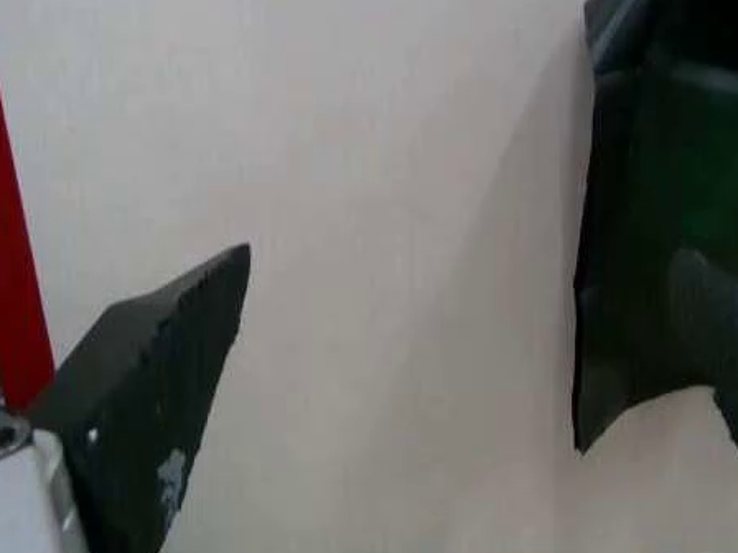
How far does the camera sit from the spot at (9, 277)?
Around 68.6 centimeters.
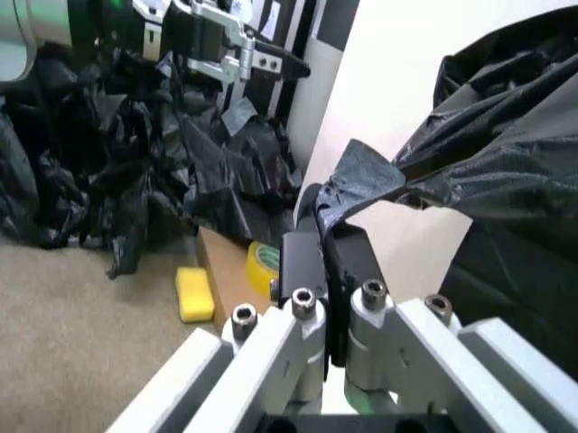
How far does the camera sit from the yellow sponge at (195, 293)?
Around 65.8 centimeters.
